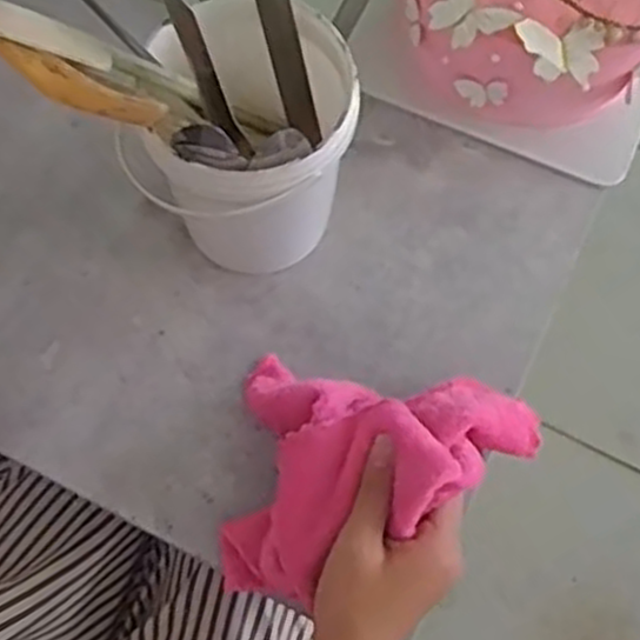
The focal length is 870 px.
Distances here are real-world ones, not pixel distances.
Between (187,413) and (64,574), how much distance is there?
5.56 inches

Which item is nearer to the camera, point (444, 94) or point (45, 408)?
point (45, 408)

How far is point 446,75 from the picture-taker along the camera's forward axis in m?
0.562

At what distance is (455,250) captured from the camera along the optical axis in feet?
1.839

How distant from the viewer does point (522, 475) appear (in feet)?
3.163

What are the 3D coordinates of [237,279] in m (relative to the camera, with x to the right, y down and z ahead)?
(-0.052, -0.026, 0.547)

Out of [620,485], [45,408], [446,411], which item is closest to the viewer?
[446,411]

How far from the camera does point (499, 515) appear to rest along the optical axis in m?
0.958

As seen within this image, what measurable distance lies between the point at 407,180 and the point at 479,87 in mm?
76

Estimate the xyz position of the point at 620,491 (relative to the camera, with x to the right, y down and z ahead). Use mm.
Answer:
(324, 184, 946)

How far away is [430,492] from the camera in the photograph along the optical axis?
0.424 meters

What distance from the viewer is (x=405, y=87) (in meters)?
0.572

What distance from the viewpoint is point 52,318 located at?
0.539 m

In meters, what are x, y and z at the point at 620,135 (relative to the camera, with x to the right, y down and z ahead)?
(0.198, -0.121, 0.570)

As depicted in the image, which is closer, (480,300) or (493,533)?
(480,300)

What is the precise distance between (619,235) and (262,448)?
70.3 cm

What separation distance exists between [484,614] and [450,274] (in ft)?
1.685

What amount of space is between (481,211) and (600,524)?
0.506 m

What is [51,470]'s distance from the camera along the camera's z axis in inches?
19.99

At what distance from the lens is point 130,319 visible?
1.775 ft

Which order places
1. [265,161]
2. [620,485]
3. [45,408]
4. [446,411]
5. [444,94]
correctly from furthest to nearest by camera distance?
[620,485], [444,94], [45,408], [446,411], [265,161]

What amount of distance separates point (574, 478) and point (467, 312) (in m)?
0.489

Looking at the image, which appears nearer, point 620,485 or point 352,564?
point 352,564
